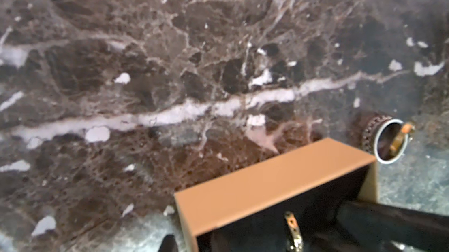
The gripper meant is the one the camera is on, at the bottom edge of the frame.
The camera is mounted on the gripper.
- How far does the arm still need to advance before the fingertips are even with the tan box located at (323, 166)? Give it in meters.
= 0.020
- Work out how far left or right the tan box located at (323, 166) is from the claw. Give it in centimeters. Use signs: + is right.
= 5.1
